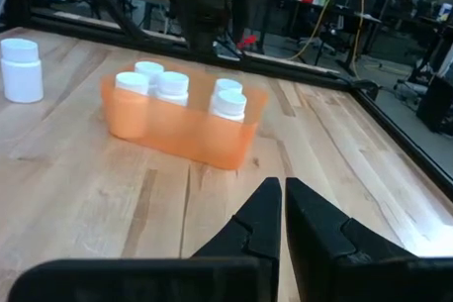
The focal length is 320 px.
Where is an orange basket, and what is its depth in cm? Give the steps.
Pixel: (177, 130)
Endpoints: (101, 87), (254, 131)
Size in pixels = √((254 − 101)² + (131 − 87)²) = 159 px
Real size ≈ 17.5 cm
Depth = focal length × real size ÷ size in pixels = 320 × 17.5 ÷ 159 = 35.2 cm
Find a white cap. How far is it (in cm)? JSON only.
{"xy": [19, 49], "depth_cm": 36.8}
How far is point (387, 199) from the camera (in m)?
0.408
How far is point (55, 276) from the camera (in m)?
0.033
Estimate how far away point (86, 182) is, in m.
0.308
